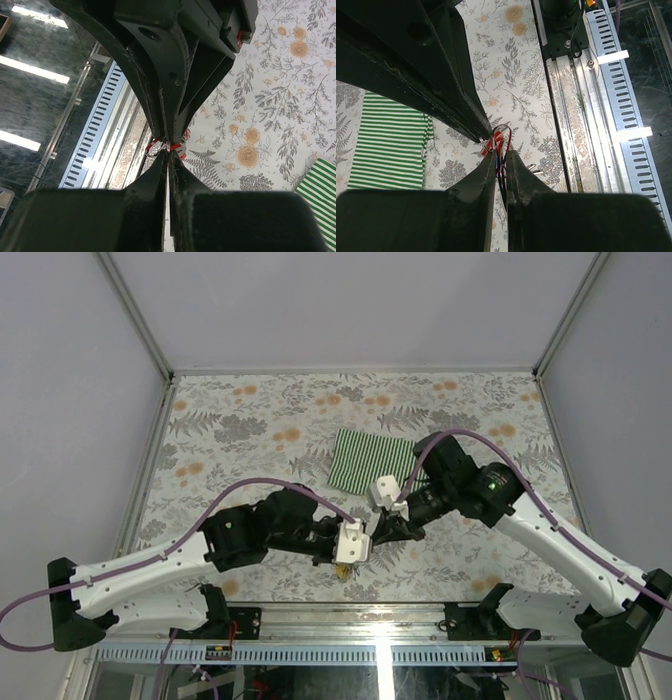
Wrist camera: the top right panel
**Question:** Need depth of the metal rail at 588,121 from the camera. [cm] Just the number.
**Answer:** 34.7

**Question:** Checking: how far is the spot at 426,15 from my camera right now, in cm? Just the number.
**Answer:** 6.6

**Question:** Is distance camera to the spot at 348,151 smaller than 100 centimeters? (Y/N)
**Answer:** Y

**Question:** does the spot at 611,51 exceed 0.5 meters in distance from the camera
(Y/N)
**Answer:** N

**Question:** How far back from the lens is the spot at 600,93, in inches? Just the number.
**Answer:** 13.8

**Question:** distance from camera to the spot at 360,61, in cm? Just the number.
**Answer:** 6.9

